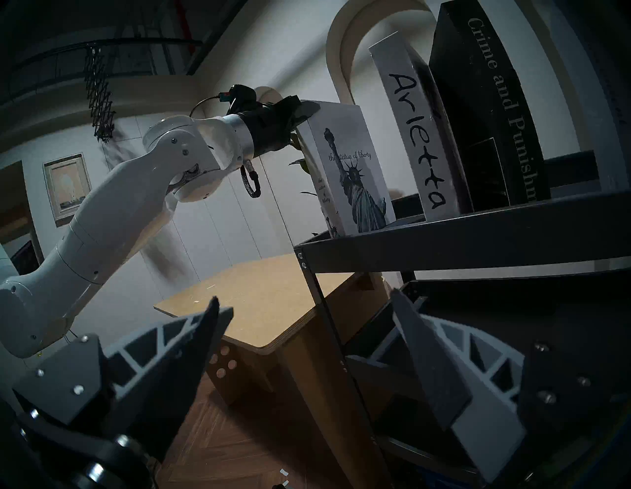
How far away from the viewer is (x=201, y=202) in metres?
2.56

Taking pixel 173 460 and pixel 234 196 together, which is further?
pixel 234 196

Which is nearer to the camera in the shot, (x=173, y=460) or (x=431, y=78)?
(x=431, y=78)

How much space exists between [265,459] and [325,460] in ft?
0.99

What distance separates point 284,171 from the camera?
251.7cm

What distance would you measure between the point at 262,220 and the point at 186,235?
0.81 metres

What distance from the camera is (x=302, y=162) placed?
5.640 ft

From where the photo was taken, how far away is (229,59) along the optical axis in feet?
7.18

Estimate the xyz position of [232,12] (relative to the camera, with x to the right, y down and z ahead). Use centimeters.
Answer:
(-80.6, -234.9, 197.1)

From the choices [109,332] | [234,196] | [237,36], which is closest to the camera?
[109,332]

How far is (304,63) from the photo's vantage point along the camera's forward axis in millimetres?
1714

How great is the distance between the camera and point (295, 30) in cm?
164.8

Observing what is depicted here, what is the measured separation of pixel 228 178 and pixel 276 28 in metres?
1.64

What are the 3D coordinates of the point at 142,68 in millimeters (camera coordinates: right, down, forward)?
(-3091, -3224, 3566)

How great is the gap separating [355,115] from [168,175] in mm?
390

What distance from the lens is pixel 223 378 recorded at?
1431 millimetres

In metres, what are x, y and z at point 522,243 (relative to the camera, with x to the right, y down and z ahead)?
(0.200, -0.002, 0.201)

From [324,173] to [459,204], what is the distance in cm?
23.1

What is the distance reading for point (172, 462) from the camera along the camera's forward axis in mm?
1053

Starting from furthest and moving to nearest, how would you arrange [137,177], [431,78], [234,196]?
1. [234,196]
2. [431,78]
3. [137,177]

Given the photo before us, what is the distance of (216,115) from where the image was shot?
2584mm

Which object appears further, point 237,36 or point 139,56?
point 139,56

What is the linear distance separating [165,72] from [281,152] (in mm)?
2978
